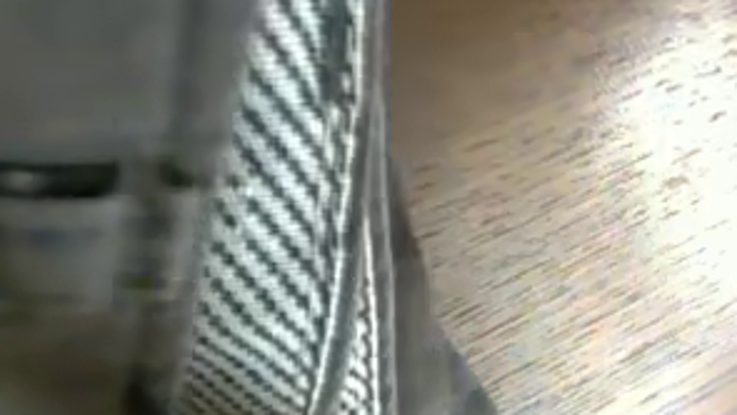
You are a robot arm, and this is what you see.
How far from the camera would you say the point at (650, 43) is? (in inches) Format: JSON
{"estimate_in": 5.3}
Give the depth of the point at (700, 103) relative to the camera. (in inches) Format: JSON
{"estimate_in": 5.7}
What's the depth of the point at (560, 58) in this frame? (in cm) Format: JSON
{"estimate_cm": 13.0}
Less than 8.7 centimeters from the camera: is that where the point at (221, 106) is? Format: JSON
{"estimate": false}
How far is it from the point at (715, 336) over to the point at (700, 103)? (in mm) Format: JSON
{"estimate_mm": 58}
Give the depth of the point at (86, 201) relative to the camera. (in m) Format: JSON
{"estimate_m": 0.120}
